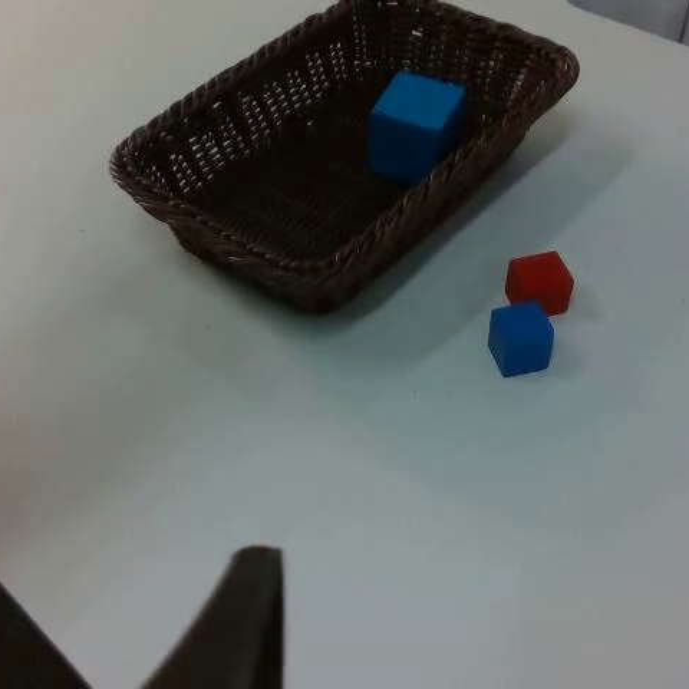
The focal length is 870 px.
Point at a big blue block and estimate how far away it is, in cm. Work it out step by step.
Pixel: (415, 125)
Edge pixels: (401, 180), (428, 78)
Size in the image = sqrt((428 - 401)^2 + (180 - 78)^2) = 106 px
True size ≈ 7.1 cm
Distance = focal length * true size / size in the image = 870 * 7.1 / 106 = 58.3 cm
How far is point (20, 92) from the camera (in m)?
0.752
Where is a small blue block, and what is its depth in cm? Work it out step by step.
Pixel: (521, 338)
Edge pixels: (514, 306), (527, 372)
Size in the image = sqrt((527 - 514)^2 + (372 - 306)^2) = 67 px
True size ≈ 3.9 cm
Distance = focal length * true size / size in the image = 870 * 3.9 / 67 = 50.6 cm
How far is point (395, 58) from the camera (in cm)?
70.0
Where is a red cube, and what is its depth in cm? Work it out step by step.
Pixel: (540, 279)
Edge pixels: (507, 274), (572, 287)
Size in the image = sqrt((572 - 507)^2 + (287 - 274)^2) = 66 px
True size ≈ 3.8 cm
Distance = focal length * true size / size in the image = 870 * 3.8 / 66 = 50.1 cm
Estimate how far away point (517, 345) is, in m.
0.494
